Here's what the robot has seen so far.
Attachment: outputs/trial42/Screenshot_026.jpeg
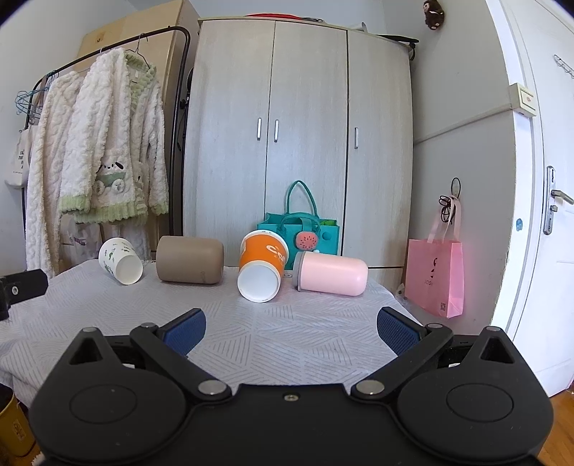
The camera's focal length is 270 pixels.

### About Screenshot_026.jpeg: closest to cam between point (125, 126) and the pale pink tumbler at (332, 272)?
the pale pink tumbler at (332, 272)

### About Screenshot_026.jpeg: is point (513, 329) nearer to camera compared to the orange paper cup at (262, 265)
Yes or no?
no

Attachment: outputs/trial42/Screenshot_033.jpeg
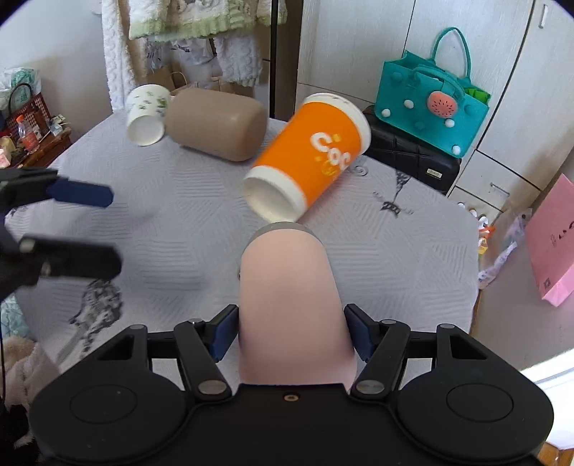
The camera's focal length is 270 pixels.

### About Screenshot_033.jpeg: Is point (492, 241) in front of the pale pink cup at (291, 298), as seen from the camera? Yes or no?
no

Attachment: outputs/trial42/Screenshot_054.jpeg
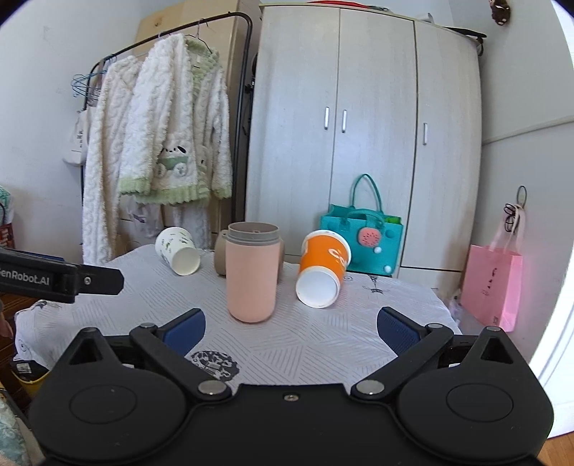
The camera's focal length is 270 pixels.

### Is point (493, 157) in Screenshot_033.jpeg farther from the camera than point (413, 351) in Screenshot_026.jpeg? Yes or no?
yes

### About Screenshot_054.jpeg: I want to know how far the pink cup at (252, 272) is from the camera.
28.8 centimetres

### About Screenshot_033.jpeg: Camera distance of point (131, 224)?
23.9 centimetres

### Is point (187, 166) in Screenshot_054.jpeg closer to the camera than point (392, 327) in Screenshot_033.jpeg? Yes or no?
no

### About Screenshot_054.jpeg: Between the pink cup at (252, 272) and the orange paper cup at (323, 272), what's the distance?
10.4 centimetres

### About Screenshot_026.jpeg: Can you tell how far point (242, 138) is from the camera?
103.4 centimetres

